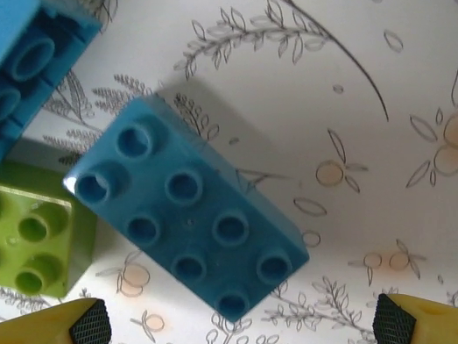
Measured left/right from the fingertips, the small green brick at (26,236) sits 57 millimeters left.
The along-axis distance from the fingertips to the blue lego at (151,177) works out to 10 millimeters.
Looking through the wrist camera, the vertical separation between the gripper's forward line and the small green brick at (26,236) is 21 millimeters up.
